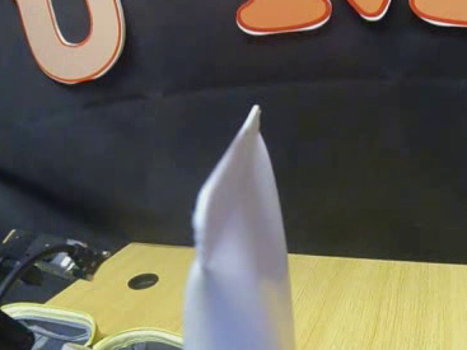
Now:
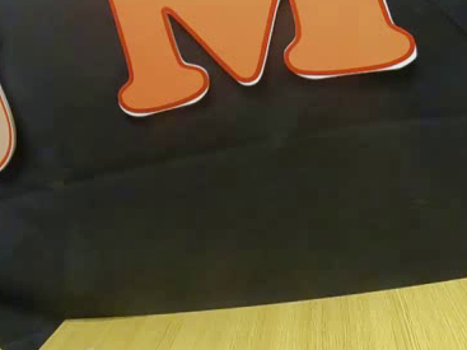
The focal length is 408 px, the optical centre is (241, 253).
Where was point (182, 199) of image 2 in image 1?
[284, 127]
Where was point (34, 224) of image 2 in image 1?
[125, 136]
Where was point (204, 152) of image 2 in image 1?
[316, 81]
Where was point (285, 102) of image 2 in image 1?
[404, 44]
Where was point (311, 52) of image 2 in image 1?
[436, 0]
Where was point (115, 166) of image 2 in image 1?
[221, 84]
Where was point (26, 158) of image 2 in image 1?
[130, 65]
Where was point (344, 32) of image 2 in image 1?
out of view
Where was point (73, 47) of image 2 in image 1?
out of view
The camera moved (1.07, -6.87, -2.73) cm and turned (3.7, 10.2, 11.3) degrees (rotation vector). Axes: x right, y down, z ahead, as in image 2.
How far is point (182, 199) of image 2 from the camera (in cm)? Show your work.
In image 1: (284, 127)
Lens distortion: too large to triangulate
Depth by eye ≈ 54.8 cm
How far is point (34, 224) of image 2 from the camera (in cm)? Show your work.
In image 1: (125, 136)
Lens distortion: too large to triangulate
Depth by eye ≈ 59.8 cm
